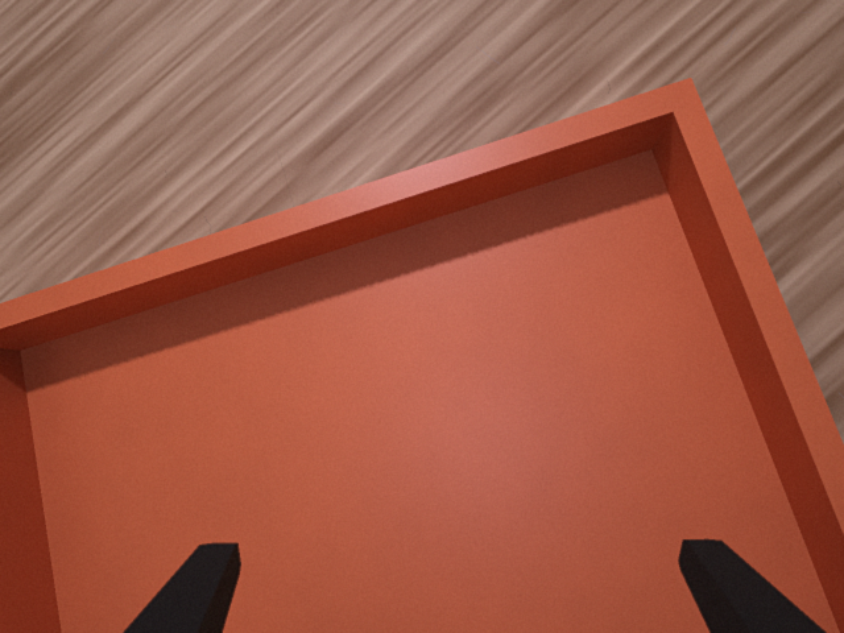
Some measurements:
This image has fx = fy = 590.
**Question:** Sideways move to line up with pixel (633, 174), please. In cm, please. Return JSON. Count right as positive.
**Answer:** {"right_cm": 5.8}

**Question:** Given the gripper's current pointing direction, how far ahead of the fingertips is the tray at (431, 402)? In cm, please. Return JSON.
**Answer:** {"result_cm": 6.4}

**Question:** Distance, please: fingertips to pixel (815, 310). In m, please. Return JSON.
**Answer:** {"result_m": 0.127}

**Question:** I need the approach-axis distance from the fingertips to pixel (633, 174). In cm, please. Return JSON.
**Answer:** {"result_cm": 9.2}

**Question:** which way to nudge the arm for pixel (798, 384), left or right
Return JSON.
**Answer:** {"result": "right"}

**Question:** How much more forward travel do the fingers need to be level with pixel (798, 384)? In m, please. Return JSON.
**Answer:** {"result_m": 0.035}

